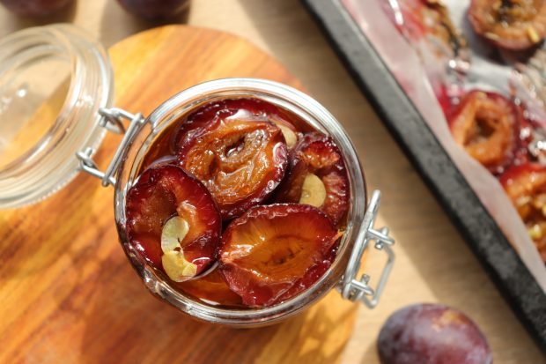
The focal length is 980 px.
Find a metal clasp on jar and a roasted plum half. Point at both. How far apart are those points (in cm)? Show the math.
Metal clasp on jar: pixel (356, 257), depth ≈ 36.0 cm
Roasted plum half: pixel (276, 252), depth ≈ 35.6 cm
Offset in the image plane ≈ 2.9 cm
Depth offset = 36.0 − 35.6 = 0.4 cm
Distance = √(offset in the image plane² + depth offset²) = √(2.9² + 0.4²) = 2.9 cm
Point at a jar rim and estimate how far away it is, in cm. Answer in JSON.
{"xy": [291, 105], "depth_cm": 38.9}
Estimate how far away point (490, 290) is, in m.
0.459
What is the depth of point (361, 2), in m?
0.473
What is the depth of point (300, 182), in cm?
35.9
